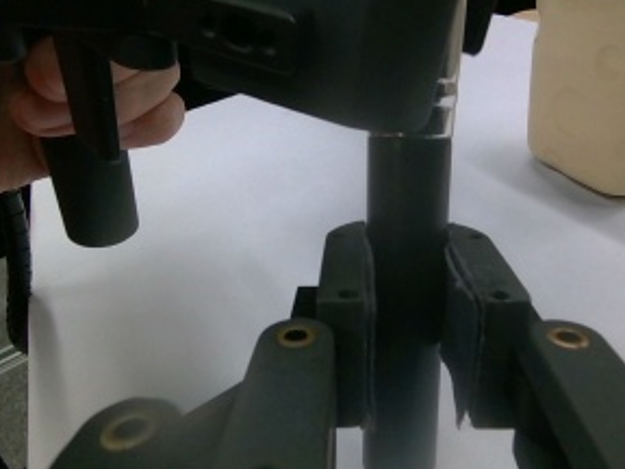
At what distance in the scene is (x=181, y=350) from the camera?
0.763 feet

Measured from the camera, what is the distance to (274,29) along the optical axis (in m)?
0.068

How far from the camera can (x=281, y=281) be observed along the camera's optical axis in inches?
10.04

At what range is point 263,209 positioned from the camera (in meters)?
0.312

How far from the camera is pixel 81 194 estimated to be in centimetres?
19.0

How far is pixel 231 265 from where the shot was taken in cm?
27.4

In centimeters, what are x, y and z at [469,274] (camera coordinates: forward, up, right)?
(7.3, -0.6, 2.5)

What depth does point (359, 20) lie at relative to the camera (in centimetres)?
6.4

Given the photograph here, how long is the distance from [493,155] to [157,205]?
235mm

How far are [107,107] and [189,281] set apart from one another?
0.555ft

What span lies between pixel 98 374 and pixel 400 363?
0.196m

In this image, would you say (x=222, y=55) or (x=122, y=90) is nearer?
(x=222, y=55)

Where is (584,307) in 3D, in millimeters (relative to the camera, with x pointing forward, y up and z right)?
(196, -32, 120)

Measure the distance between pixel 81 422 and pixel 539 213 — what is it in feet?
0.806

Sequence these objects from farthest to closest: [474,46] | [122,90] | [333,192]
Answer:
[333,192] > [122,90] > [474,46]

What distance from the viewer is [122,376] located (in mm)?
229

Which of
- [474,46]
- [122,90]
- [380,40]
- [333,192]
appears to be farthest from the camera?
[333,192]

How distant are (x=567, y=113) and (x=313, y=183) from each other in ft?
0.531

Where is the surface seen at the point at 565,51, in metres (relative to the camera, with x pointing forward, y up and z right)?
(0.223, 0.092, 0.127)

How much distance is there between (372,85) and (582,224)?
214mm

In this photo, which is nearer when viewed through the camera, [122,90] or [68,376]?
[122,90]

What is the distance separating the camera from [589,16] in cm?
20.3

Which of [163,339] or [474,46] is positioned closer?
[474,46]
